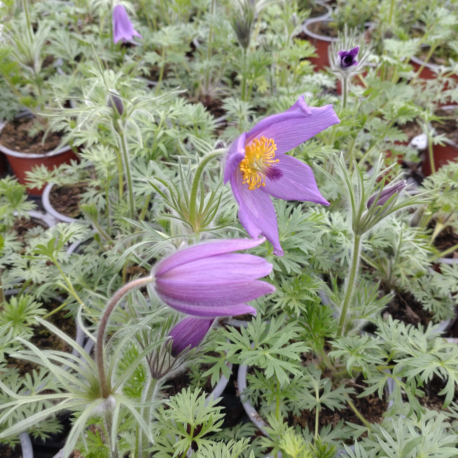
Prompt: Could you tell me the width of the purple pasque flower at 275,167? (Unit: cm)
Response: 6.8 cm

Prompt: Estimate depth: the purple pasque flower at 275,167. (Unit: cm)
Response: 26.5 cm

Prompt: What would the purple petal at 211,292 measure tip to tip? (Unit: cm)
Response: 4.5 cm

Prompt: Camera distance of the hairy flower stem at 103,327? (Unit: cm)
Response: 21.2 cm

